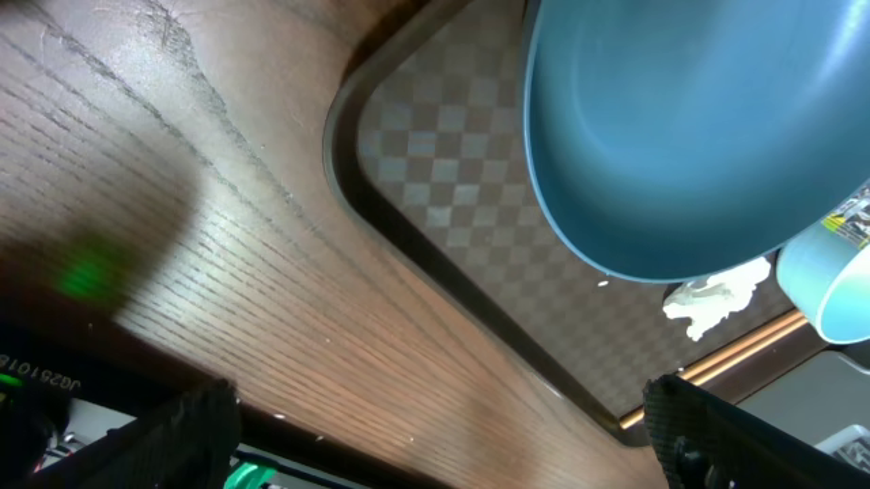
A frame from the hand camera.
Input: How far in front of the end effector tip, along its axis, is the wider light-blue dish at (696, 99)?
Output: ~157 millimetres
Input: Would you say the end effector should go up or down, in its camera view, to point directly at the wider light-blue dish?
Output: up
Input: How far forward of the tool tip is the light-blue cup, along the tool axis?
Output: ~149 millimetres
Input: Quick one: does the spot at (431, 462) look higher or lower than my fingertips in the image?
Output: lower
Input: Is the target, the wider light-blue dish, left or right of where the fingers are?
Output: right
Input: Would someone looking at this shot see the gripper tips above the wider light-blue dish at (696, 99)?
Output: no
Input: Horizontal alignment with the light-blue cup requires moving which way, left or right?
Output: right
